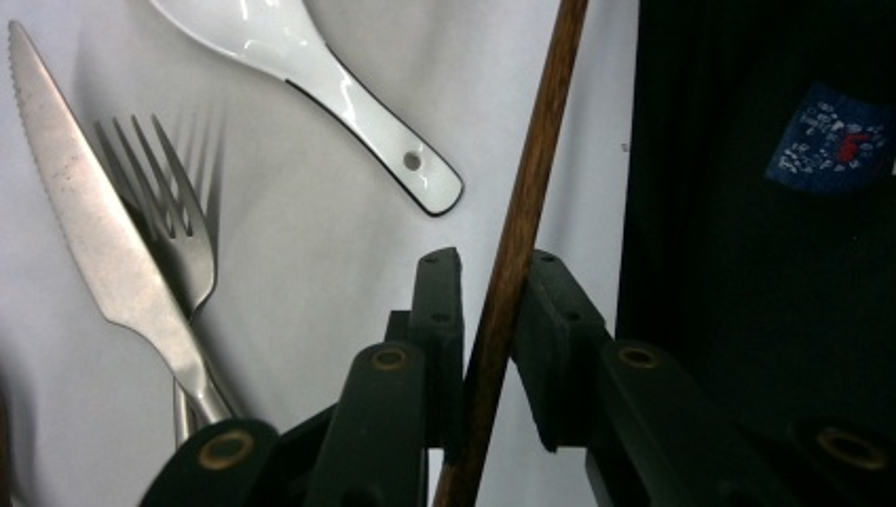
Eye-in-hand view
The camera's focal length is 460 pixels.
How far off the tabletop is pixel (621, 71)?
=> 0 millimeters.
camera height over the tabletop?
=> 161 millimeters.
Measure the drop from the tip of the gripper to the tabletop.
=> 48 millimeters.
